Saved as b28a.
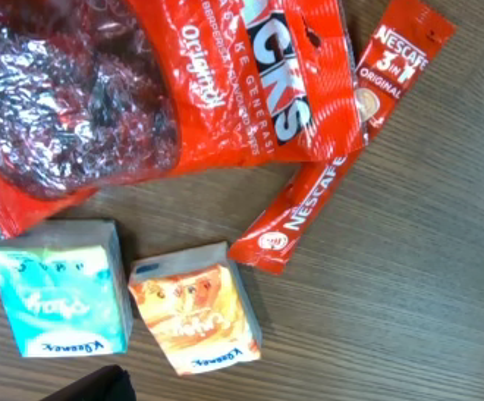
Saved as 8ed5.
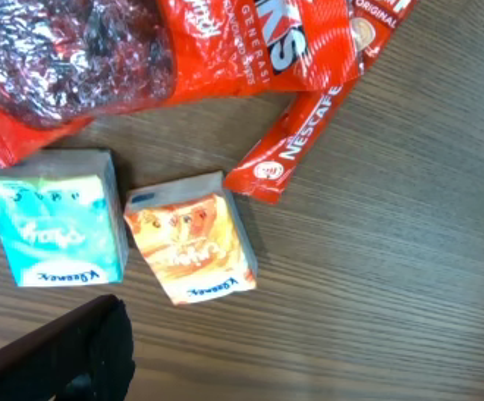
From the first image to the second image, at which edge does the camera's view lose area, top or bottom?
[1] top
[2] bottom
1
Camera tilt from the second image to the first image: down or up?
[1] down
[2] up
2
